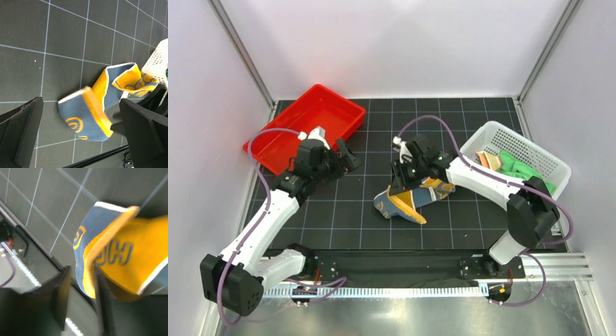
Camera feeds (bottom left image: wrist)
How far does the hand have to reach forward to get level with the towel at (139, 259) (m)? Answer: 0.043 m
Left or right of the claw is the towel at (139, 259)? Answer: right
